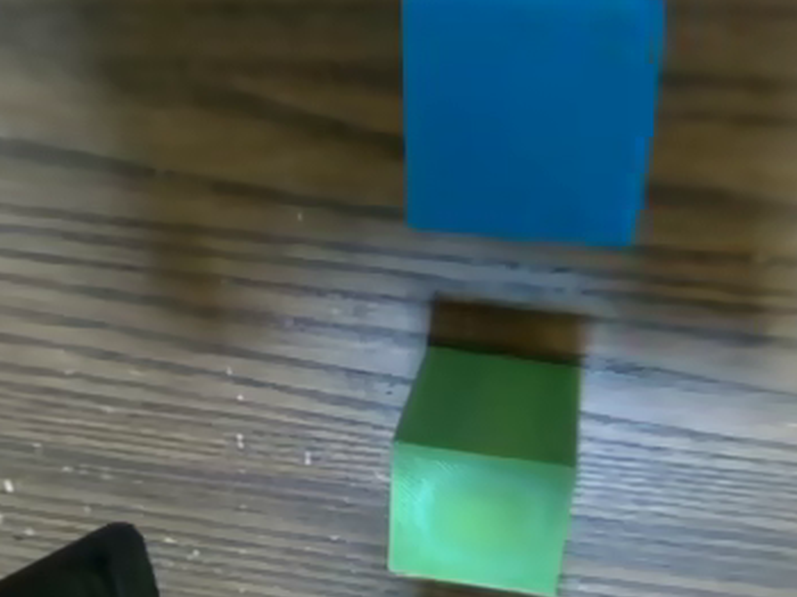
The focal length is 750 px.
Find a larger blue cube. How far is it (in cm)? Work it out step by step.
Location: (531, 39)
Edges: (405, 95), (653, 112)
Size in pixels = √((653 - 405)² + (112 - 95)²) = 249 px
Actual size ≈ 2.6 cm
Depth = focal length × actual size / size in pixels = 750 × 2.6 / 249 = 7.8 cm
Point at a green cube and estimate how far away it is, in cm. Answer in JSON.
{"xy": [486, 450], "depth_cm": 10.2}
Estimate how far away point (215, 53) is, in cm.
10.4
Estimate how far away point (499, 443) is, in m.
0.10
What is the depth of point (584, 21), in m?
0.07
